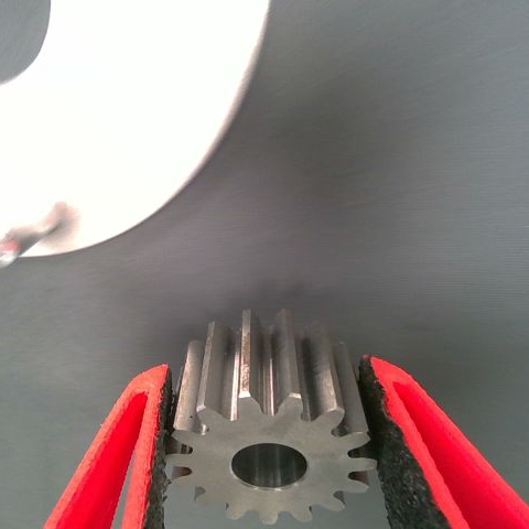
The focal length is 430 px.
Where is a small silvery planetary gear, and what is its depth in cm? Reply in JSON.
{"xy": [269, 421], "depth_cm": 7.7}
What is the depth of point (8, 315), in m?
0.14
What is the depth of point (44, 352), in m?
0.14
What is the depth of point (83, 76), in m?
0.09
